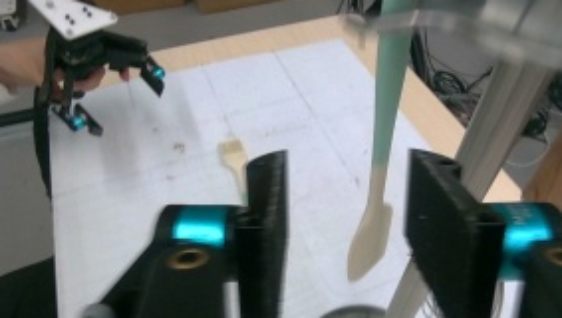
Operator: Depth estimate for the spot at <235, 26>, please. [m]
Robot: 1.990
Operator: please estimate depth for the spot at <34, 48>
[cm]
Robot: 52.5
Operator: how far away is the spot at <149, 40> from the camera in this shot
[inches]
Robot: 75.4
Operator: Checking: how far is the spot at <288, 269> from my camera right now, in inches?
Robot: 19.2
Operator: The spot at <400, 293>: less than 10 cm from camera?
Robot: no
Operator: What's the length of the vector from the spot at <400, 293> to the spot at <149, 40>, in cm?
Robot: 186.9
